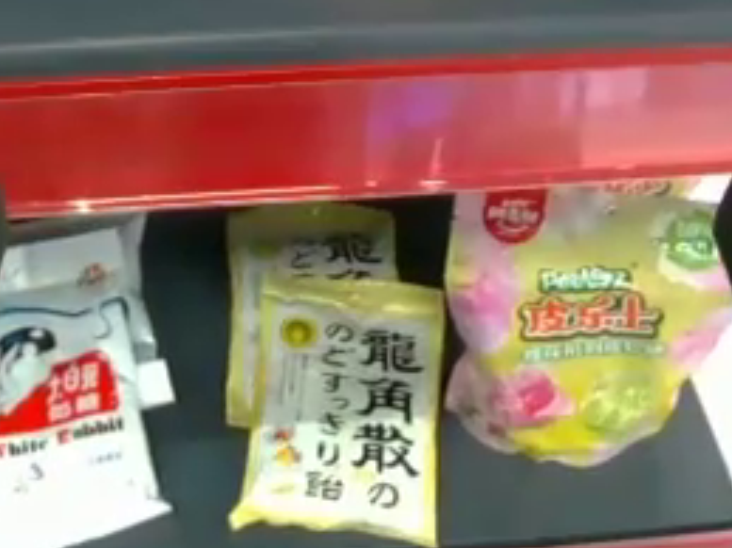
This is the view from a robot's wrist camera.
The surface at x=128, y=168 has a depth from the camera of 255 mm.
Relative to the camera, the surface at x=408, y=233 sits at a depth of 777 mm.
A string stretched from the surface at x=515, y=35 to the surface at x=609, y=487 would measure 459 mm.
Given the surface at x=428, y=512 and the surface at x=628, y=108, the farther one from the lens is the surface at x=428, y=512.
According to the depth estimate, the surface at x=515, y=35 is 262 mm from the camera.
